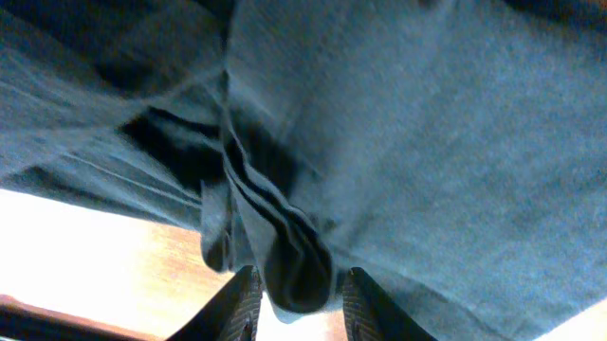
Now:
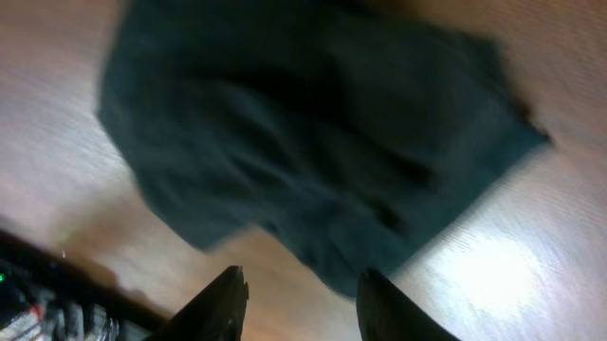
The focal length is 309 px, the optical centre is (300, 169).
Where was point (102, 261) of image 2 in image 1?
out of view
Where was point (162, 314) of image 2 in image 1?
[42, 313]
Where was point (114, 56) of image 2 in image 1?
out of view
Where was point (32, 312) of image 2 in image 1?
out of view
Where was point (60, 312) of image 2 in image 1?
out of view
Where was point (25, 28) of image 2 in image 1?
out of view
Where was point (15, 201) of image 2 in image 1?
out of view
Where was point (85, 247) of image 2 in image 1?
out of view
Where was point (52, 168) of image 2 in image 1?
out of view
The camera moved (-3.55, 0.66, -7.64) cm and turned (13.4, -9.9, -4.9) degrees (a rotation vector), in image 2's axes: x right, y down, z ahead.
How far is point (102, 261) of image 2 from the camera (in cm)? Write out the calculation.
Match in image 1: out of view, so can't triangulate
Depth ≈ 33.6 cm
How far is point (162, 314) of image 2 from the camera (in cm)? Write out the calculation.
Match in image 1: (42, 313)
Lens distortion: small
Corrected for the turn = (42, 313) rotated by (-13.4, 9.9, 4.9) degrees = (82, 365)
Parallax in x = 82 − 162 = -80 px
Pixels from centre = 82 − 300 = -218 px
Depth = (focal length × move right − pixels from centre × move ahead) / parallax = (309 × (-3.55) − (-218) × (-7.64)) / (-80) = (-1096.95 − 1665.52) / (-80) = -2762.47 / (-80) = 34.5 cm
